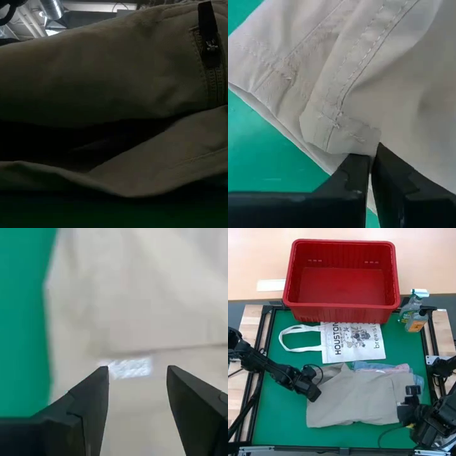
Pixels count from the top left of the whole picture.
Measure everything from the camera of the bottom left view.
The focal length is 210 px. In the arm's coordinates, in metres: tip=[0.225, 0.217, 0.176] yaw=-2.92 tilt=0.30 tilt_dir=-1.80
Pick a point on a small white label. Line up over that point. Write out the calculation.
Small white label: at (125, 367)
Where the gripper would land: (109, 344)
Error right in the picture ≈ 0.023 m
Error up in the picture ≈ -0.034 m
Picture right, in the arm's axes = (cos(yaw), sin(yaw)) = (cos(-2.92), sin(-2.92)) = (-0.976, -0.220)
Picture up, in the arm's axes = (-sin(yaw), cos(yaw)) = (0.220, -0.976)
Move = error right · picture right + error up · picture up = 0.023 · (-0.976, -0.220) + (-0.034) · (0.220, -0.976) = (-0.030, 0.028) m
Goal = tip + move = (0.225, 0.217) + (-0.030, 0.028) = (0.195, 0.245) m
Length of the move = √((-0.030)² + 0.028²) = 0.041 m
Already lined up (within 0.02 m)? 0.041 ≥ 0.02, so no
